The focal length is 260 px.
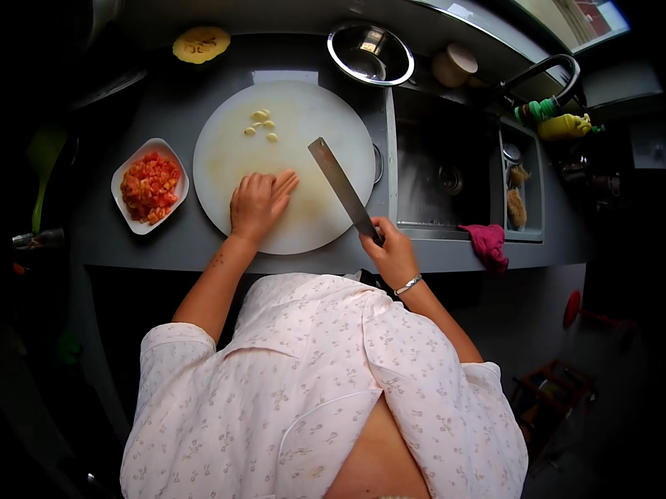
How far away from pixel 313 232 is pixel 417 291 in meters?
0.23

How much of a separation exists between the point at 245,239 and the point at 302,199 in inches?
5.70

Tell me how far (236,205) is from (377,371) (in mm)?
349

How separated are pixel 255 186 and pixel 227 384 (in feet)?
1.08

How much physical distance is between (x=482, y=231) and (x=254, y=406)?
0.67m

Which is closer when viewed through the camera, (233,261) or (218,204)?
(233,261)

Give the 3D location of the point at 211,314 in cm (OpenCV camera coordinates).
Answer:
(-17.5, 9.7, 33.6)

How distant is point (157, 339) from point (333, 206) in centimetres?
38.7

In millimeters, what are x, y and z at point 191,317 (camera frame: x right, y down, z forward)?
(-196, 98, 312)

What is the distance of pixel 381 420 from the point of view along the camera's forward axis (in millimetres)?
170

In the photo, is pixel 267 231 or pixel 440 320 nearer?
pixel 440 320

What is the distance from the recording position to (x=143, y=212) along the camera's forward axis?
42.4cm

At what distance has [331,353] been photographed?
21.4 cm

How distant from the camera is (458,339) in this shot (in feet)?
1.20

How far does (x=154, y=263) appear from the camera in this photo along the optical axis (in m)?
0.45

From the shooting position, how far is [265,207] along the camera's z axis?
417 millimetres

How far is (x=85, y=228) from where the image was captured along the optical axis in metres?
0.43

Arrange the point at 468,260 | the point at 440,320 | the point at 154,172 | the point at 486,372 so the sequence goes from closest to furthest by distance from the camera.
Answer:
the point at 486,372 → the point at 440,320 → the point at 154,172 → the point at 468,260

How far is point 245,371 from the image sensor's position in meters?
0.19

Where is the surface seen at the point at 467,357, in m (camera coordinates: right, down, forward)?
(0.219, 0.170, 0.344)

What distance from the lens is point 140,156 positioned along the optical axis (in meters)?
0.41

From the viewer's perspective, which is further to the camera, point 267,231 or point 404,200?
point 404,200

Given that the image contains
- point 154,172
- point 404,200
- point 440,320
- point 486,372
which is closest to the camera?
point 486,372
